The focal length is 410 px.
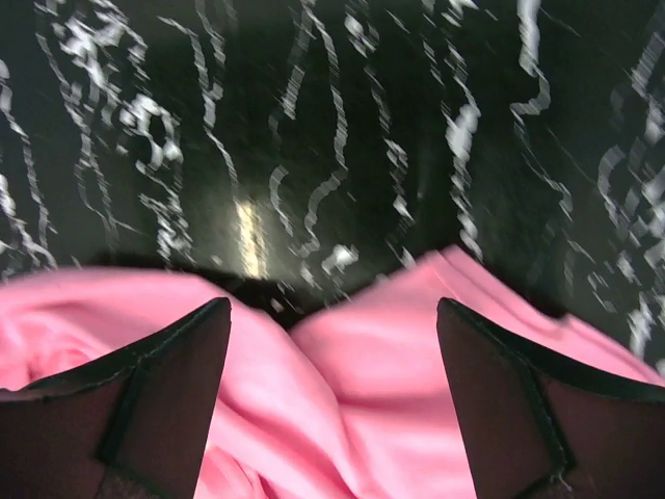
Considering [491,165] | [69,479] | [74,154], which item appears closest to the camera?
[69,479]

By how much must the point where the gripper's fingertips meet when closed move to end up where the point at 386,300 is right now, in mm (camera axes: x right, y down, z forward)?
(32, 9, 98)

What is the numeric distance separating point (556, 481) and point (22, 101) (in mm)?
332

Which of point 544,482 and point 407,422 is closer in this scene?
point 544,482

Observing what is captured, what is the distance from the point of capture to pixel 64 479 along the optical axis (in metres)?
0.062

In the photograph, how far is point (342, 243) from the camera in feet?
0.831

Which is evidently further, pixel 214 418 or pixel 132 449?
pixel 214 418

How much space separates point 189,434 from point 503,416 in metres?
0.079

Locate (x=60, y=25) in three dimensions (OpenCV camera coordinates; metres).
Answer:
(-0.166, -0.137, 0.242)

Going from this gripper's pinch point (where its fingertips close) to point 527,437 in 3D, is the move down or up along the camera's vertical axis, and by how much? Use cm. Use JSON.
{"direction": "down", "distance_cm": 1.7}

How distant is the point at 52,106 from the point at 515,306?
12.24 inches

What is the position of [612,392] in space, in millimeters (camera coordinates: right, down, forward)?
(44, 22, 64)

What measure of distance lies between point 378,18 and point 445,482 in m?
0.271

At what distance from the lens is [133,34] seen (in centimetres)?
23.8

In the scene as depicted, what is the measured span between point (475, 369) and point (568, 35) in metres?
0.198

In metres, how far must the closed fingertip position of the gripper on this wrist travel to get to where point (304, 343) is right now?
0.121

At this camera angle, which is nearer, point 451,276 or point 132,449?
point 132,449

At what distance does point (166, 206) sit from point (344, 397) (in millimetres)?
164

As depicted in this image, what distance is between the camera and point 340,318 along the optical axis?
10.04 inches

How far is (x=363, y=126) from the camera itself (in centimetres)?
23.5

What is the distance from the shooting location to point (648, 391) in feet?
0.217

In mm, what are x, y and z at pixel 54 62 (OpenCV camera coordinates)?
(-174, -118, 248)

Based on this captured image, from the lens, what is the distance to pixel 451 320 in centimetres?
13.1

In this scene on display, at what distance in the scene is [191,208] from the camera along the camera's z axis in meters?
0.260

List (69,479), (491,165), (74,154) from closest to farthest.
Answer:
(69,479), (491,165), (74,154)

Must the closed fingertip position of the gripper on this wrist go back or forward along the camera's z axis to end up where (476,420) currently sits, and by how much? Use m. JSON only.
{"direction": "back", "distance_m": 0.041}

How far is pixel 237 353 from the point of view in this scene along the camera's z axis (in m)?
0.242
